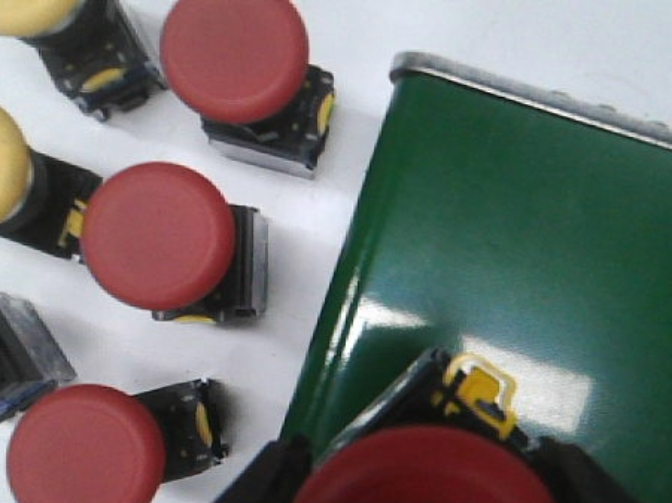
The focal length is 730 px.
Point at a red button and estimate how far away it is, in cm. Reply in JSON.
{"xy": [85, 450], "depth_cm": 18.1}
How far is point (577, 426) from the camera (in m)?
0.191
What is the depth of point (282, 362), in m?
0.258
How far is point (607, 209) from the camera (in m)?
0.193
